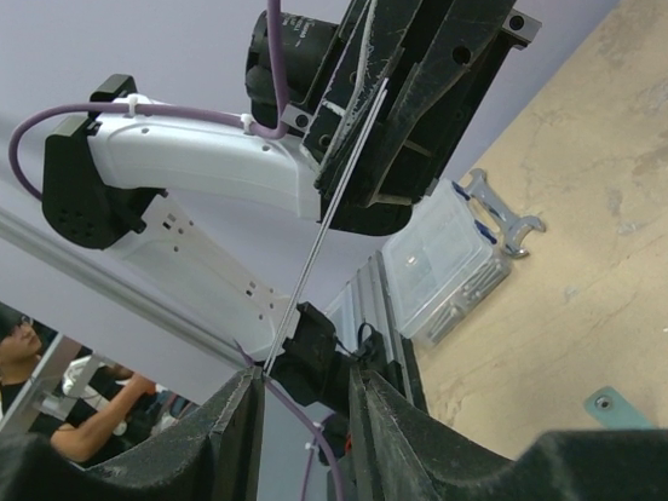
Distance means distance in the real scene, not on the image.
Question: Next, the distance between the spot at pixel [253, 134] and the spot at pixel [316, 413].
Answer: approx 483 mm

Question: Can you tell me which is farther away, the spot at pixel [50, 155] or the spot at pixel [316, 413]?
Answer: It would be the spot at pixel [316, 413].

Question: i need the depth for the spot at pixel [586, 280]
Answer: I'd say 450 mm.

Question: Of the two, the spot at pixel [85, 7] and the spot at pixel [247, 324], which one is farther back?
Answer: The spot at pixel [85, 7] is further.

